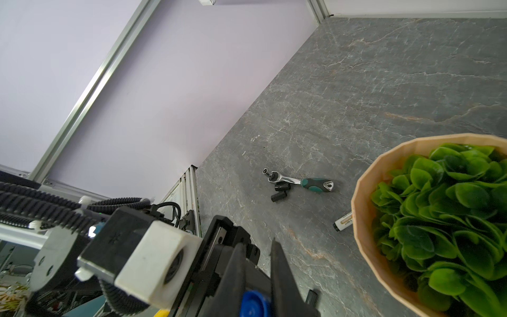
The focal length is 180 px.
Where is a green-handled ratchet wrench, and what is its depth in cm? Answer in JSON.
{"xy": [314, 184], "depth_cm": 33.1}
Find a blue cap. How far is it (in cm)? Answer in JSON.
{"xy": [256, 306], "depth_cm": 6.9}
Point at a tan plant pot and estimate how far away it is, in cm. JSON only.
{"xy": [389, 161], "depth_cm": 18.3}
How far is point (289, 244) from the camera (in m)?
0.33
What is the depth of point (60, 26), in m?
0.43
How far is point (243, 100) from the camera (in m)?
0.67
